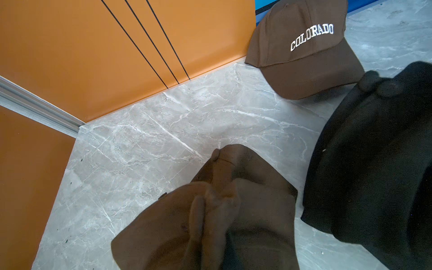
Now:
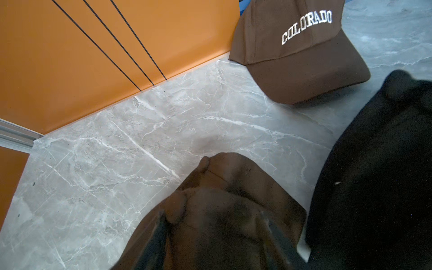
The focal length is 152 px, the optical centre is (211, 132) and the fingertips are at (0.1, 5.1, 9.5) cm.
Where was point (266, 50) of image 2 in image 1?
[277, 55]
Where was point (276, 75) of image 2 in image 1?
[284, 76]
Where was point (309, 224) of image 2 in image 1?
[305, 189]
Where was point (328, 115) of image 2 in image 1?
[328, 110]
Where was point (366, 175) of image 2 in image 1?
[341, 142]
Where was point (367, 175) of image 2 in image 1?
[342, 143]
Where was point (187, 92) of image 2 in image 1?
[208, 90]
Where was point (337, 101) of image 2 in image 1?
[335, 98]
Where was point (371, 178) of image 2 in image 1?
[345, 144]
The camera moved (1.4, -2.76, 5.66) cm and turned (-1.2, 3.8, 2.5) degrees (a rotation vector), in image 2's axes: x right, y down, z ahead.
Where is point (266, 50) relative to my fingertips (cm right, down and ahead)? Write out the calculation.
In image 1: (277, 55)
Lens distortion: small
Corrected for the turn = (277, 55) rotated by (1.2, -3.8, -2.5) degrees = (263, 50)
Parallax in x = 263 − 266 = -3 px, too small to triangulate
Estimated depth ≈ 26.6 cm
Right of the camera ≈ 9.6 cm
Down from the camera ≈ -13.3 cm
Offset = (right, down, depth) − fingertips = (9.6, -13.3, 26.6) − (0.1, 5.1, 9.5) = (9.5, -18.4, 17.1) cm
If I closed now, would that point be between the fingertips? no
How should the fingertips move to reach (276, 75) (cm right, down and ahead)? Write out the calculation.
In image 1: (284, 76)
Lens distortion: small
Corrected for the turn = (284, 76) rotated by (1.2, -3.8, -2.5) degrees = (270, 71)
Parallax in x = 270 − 276 = -6 px, too small to triangulate
Estimated depth ≈ 25.0 cm
Right of the camera ≈ 10.8 cm
Down from the camera ≈ -8.7 cm
Offset = (right, down, depth) − fingertips = (10.8, -8.7, 25.0) − (0.1, 5.1, 9.5) = (10.7, -13.8, 15.5) cm
If I closed now, would that point be between the fingertips? no
